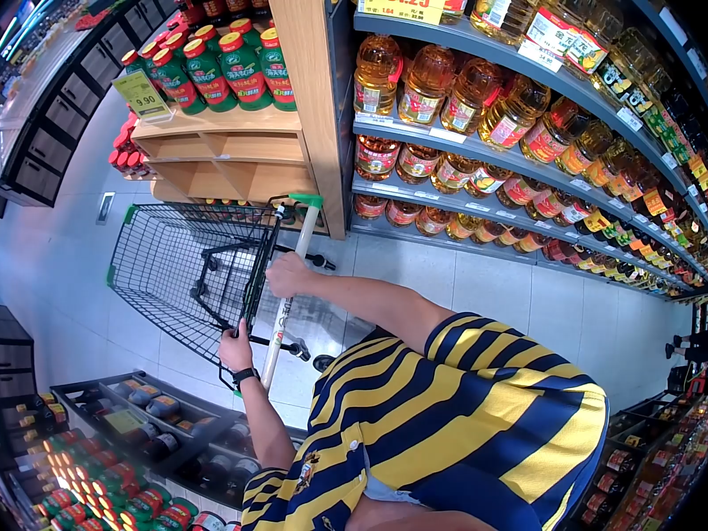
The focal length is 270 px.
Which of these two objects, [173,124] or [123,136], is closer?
[173,124]

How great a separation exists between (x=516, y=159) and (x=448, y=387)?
75.5 centimetres

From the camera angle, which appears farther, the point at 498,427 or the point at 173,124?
the point at 173,124

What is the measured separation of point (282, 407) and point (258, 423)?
3.443 feet

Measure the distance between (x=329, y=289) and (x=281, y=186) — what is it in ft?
2.584

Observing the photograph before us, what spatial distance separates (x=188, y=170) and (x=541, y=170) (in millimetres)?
1442

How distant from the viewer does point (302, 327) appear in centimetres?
143.1

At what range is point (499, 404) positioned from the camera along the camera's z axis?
0.605 ft

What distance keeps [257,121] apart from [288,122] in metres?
0.084

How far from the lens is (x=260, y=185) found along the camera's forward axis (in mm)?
1121

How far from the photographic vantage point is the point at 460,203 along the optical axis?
1052mm

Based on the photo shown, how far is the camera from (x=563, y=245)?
1220 millimetres

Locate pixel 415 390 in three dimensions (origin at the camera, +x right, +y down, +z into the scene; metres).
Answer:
(0.072, 0.143, 0.286)

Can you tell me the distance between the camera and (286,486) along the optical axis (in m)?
0.251

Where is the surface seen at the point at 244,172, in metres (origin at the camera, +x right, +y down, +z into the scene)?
(-0.480, -0.415, 1.090)

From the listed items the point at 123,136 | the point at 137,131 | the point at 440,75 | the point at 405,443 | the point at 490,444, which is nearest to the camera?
the point at 490,444

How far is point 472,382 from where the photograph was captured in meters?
0.222

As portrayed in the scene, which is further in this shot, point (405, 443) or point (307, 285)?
point (307, 285)

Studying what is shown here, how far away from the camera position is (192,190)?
3.724 feet

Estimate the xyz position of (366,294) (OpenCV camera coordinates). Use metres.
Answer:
(0.019, 0.045, 0.428)

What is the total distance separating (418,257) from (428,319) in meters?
1.222

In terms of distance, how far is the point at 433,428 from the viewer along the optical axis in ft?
0.679

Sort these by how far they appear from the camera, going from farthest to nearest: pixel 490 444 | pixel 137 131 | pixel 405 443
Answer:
pixel 137 131 > pixel 405 443 > pixel 490 444
